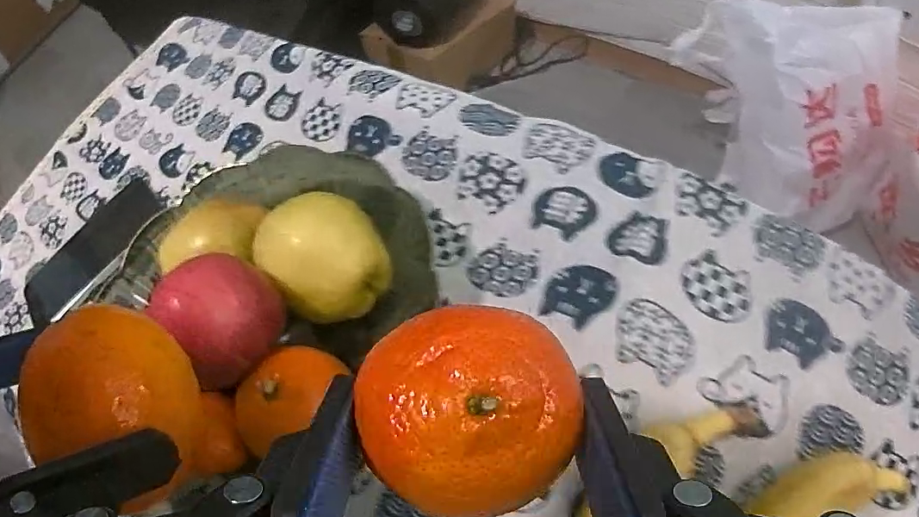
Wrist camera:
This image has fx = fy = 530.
If a robot sorting these two by position mixed up its rule and ordered them left-to-right instead of right-to-left, which comes first, the bigger orange located at [103, 371] or the small orange located at [468, 399]?
[a] the small orange
[b] the bigger orange

b

If the arm reached for the image centre instead of the bigger orange located at [103, 371], which way would it be off from the bigger orange located at [103, 371], left or right?
[a] right
[b] left

a

